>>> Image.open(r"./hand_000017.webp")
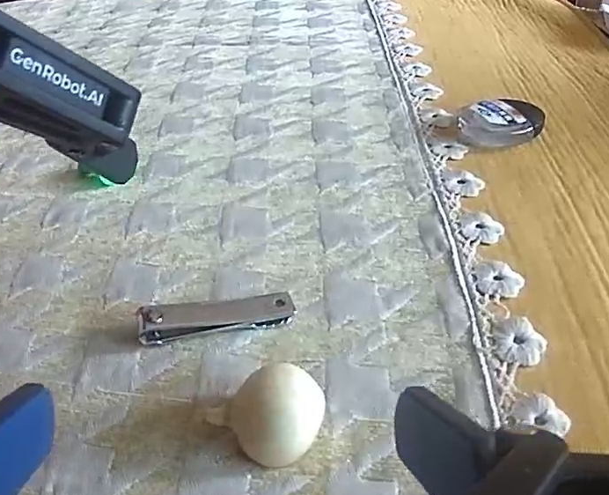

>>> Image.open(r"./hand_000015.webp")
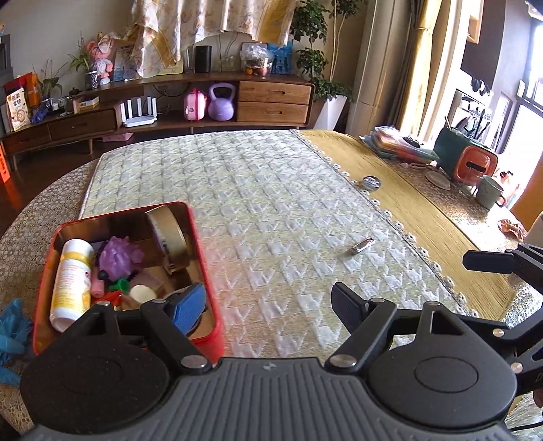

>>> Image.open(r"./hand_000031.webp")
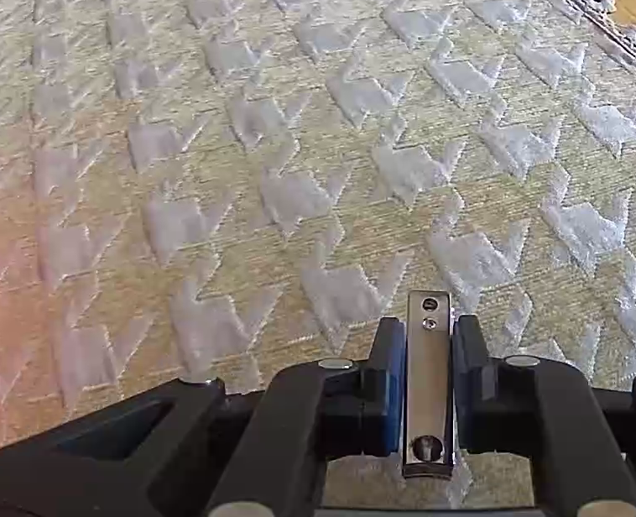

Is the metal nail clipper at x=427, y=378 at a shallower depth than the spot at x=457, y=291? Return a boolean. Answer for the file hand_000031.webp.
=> true
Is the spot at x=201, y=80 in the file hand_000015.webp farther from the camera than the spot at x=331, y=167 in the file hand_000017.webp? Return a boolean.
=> true
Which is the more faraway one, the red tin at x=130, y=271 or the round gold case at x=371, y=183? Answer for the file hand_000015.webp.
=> round gold case
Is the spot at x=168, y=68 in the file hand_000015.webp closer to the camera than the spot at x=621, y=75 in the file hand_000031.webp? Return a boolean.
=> false
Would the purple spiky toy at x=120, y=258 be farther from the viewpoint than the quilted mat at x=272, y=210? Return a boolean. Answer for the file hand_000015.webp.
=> false
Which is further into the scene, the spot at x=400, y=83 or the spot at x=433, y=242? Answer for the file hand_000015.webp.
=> spot at x=400, y=83
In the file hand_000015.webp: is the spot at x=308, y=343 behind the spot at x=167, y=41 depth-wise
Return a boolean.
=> false
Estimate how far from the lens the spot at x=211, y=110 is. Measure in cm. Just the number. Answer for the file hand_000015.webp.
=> 155.0
